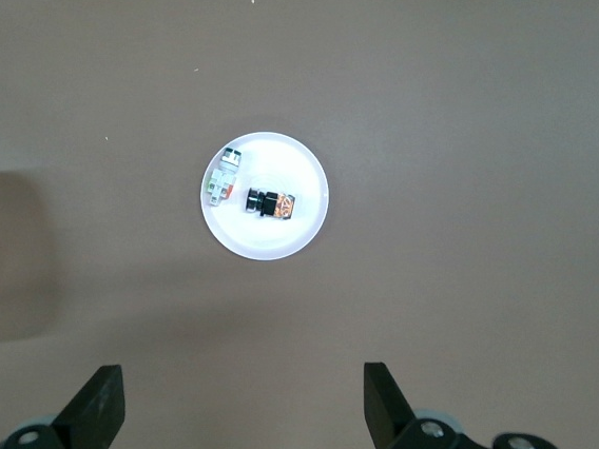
the pink plate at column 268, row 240 L/R of the fingertips: Right.
remaining end effector advance to the pink plate: 44.7 cm.
